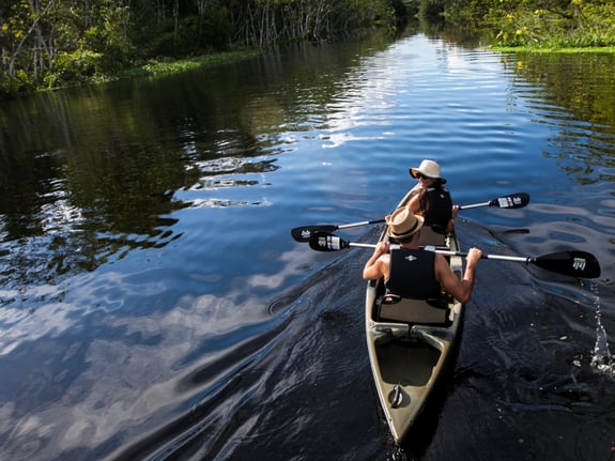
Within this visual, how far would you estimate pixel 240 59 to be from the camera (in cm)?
5143

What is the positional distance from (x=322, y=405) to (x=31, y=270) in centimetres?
592

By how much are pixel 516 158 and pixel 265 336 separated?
789 centimetres

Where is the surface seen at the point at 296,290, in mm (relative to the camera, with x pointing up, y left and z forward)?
(-773, 78, 6970)

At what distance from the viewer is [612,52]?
27.3 metres

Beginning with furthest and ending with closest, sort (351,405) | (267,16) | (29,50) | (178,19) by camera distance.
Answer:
(267,16) > (178,19) > (29,50) > (351,405)

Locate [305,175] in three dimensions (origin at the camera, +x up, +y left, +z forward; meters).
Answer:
(1.26, -0.05, 12.07)

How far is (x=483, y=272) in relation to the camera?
6.79 metres

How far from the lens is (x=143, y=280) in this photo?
783 centimetres

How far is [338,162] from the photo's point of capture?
12.8 metres

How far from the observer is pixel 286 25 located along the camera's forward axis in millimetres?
72705

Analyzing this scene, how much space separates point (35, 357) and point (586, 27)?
121 feet

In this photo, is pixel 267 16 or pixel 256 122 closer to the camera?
pixel 256 122

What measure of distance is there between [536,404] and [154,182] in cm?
1051

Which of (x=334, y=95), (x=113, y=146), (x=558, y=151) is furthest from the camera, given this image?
(x=334, y=95)

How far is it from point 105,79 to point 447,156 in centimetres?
3303

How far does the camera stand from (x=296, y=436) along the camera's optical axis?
432 centimetres

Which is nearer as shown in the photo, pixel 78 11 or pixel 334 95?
pixel 334 95

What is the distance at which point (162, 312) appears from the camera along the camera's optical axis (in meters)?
6.85

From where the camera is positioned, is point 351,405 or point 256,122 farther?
point 256,122

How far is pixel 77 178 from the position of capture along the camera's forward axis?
13816 mm

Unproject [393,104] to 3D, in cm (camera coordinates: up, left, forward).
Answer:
(485, -339, 1961)

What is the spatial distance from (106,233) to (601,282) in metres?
8.04
